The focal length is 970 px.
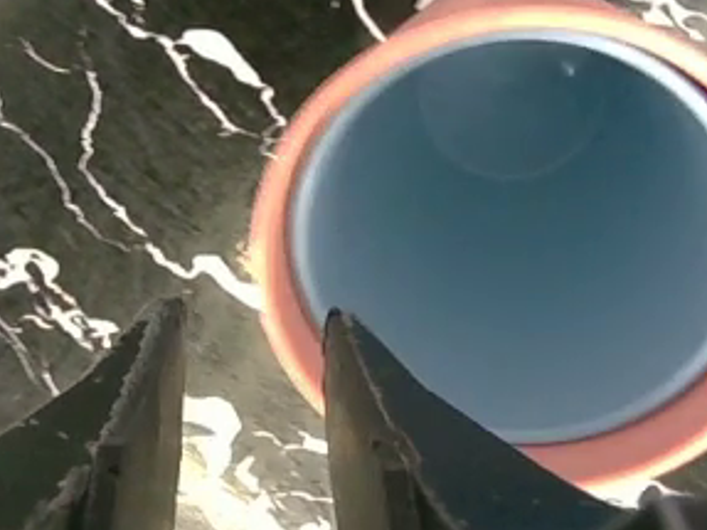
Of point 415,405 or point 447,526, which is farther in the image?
point 415,405

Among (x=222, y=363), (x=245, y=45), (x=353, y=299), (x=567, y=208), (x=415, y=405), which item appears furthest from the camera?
(x=222, y=363)

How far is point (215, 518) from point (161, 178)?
13.2cm

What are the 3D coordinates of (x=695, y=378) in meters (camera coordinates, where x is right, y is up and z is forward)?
(0.059, -0.019, 0.175)

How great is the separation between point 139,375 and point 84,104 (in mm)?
201

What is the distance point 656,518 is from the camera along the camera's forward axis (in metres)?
0.035

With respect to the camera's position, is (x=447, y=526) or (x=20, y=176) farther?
(x=20, y=176)

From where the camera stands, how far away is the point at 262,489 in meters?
0.347

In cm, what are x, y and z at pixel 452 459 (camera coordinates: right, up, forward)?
(0.9, -1.7, 8.9)

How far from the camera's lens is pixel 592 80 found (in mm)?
258

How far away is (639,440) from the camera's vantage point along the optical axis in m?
0.176

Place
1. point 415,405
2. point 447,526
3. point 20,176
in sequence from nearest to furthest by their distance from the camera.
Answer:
point 447,526 < point 415,405 < point 20,176

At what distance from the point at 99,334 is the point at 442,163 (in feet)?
0.448

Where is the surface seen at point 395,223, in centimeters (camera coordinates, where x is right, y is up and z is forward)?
(0.9, 1.0, 22.5)

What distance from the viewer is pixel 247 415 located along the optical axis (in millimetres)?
334

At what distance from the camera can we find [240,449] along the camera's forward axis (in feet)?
1.118

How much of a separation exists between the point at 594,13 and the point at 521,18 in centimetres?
1.0

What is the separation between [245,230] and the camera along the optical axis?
0.997 feet

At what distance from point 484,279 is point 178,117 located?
0.116 meters

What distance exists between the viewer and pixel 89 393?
103 millimetres

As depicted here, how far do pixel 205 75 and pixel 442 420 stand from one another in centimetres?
20.5

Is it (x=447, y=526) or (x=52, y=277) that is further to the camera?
(x=52, y=277)

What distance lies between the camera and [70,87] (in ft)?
0.951
